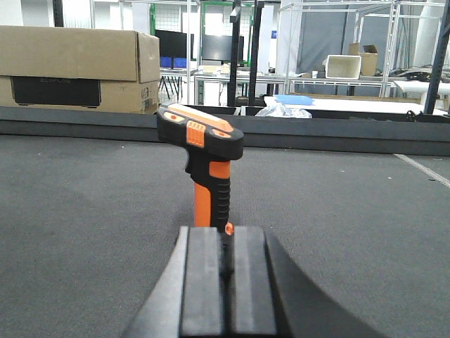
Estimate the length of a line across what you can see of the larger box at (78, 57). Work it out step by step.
Physical size ≈ 22.0 cm
Opposite edges: (77, 109), (80, 29)
Size in the image = √((80 − 77)² + (109 − 29)²) = 80 px
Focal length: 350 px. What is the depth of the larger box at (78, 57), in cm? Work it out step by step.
Distance from the camera = focal length × physical size ÷ size in the image = 350 × 22.0 ÷ 80 = 96.2 cm
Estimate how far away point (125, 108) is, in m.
1.009
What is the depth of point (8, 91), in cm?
99.5
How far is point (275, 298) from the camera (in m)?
0.084
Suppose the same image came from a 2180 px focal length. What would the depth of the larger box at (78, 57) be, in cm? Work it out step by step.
Distance from the camera = focal length × physical size ÷ size in the image = 2180 × 22.0 ÷ 80 = 599.5 cm
